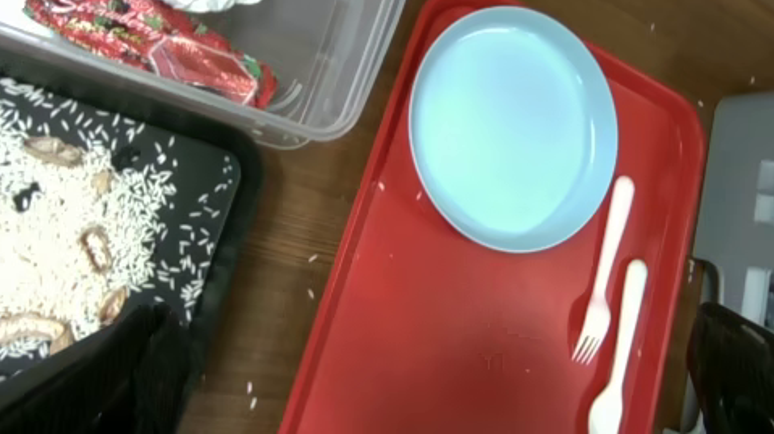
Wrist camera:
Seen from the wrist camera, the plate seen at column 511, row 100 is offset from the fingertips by 6 cm to the right.
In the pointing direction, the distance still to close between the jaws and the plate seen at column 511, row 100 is 31 cm.
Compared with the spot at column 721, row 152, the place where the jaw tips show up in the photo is lower.
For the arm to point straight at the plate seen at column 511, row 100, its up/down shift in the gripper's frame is 8 cm down.
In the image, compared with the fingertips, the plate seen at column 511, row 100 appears higher.
